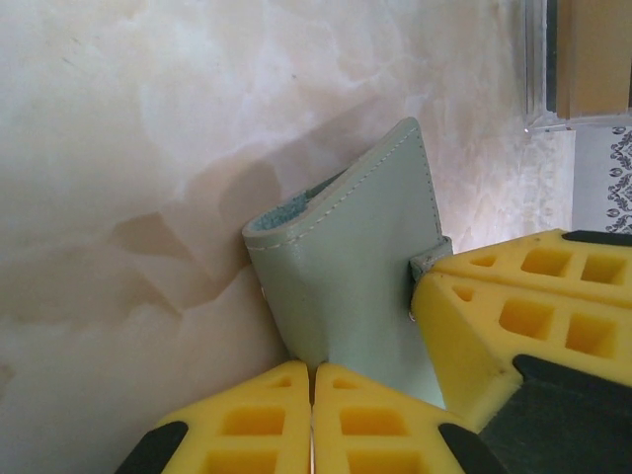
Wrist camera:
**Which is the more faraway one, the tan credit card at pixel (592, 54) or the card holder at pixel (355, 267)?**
The tan credit card is farther.

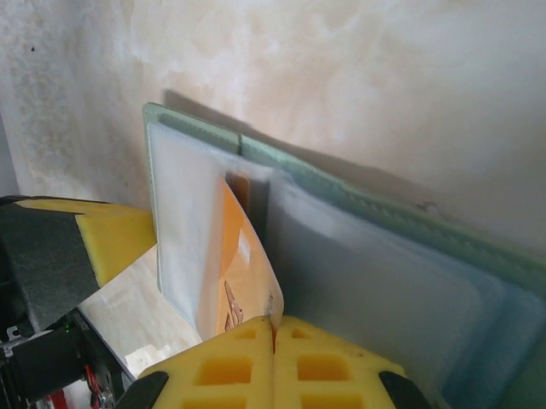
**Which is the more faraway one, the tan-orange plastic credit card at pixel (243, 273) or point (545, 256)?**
The tan-orange plastic credit card at pixel (243, 273) is farther.

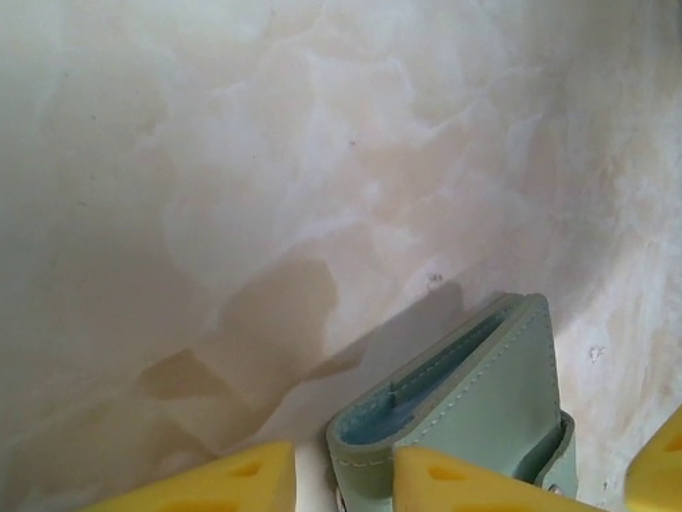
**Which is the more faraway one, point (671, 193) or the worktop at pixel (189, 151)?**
Point (671, 193) is farther.

